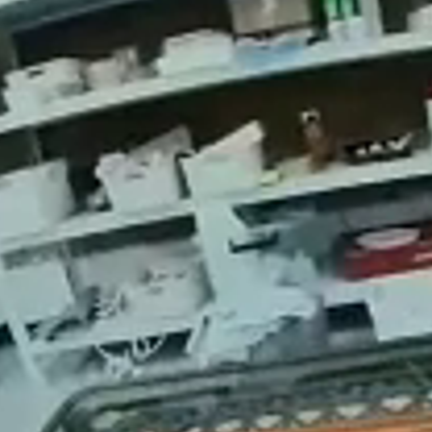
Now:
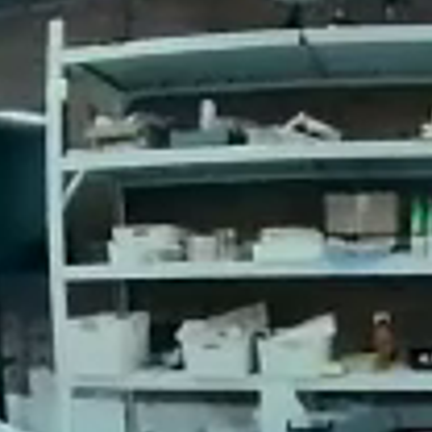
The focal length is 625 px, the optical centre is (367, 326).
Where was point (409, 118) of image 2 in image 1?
out of view
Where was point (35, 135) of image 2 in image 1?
out of view
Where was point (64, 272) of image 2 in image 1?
out of view
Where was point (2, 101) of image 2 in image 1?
out of view
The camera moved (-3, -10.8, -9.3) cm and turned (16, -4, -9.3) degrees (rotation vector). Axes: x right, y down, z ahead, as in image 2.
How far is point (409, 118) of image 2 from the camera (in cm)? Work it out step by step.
In image 1: out of view, so can't triangulate
Depth by eye ≈ 273.5 cm
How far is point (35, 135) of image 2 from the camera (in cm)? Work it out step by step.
In image 1: out of view, so can't triangulate
Depth by eye ≈ 248.5 cm
